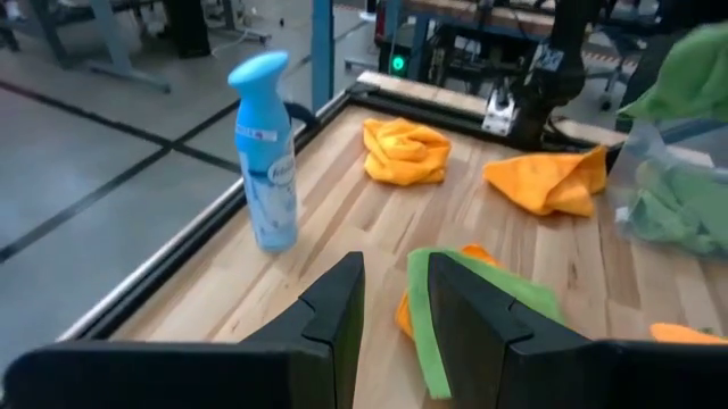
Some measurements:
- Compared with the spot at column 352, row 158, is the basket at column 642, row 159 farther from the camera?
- No
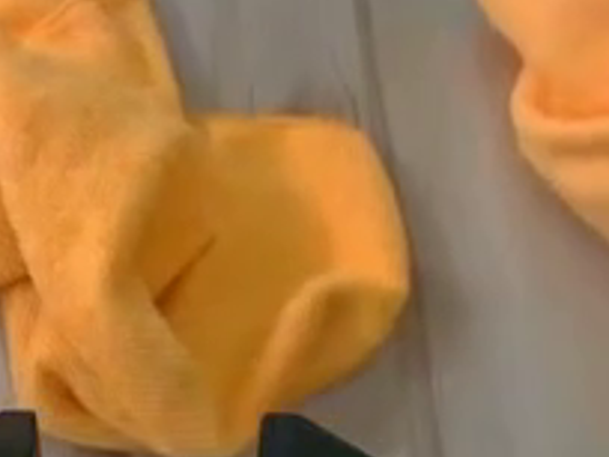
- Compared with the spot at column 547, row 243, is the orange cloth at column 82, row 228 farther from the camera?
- No
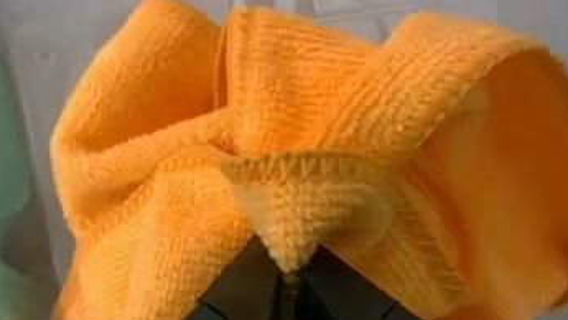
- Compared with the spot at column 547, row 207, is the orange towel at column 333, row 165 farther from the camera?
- No
